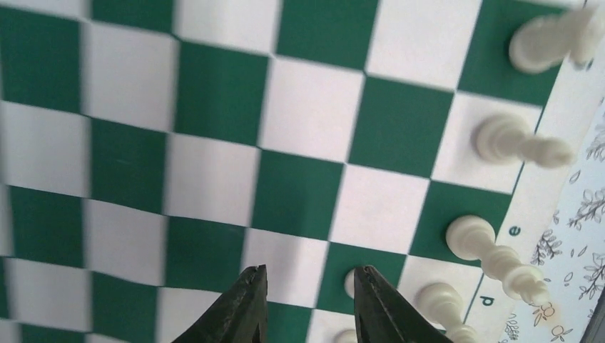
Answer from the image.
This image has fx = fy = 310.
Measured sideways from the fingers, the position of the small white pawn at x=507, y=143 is 3 inches right.
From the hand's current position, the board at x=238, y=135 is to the left.
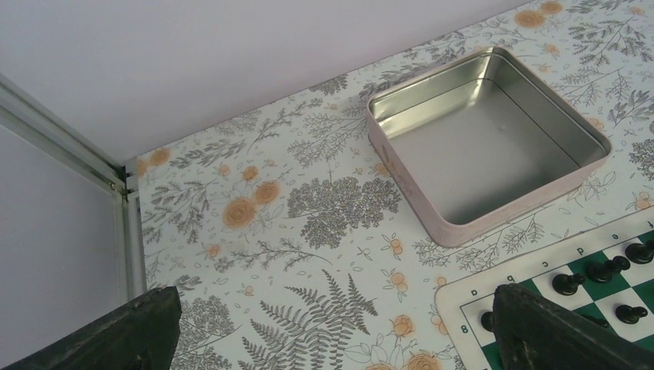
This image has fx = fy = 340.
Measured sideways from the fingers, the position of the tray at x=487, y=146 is 7 inches right.
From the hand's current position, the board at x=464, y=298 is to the right.
